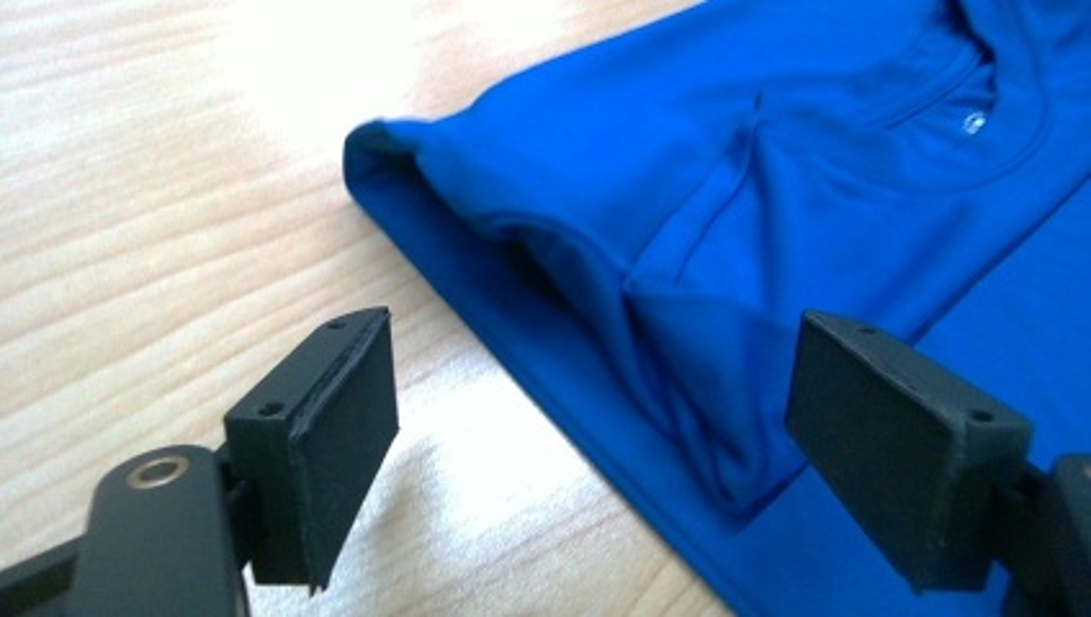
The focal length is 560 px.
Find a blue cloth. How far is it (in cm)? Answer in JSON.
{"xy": [783, 158], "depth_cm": 17.4}
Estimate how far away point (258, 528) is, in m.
0.07
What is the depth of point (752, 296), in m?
0.14
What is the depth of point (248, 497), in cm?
6.5
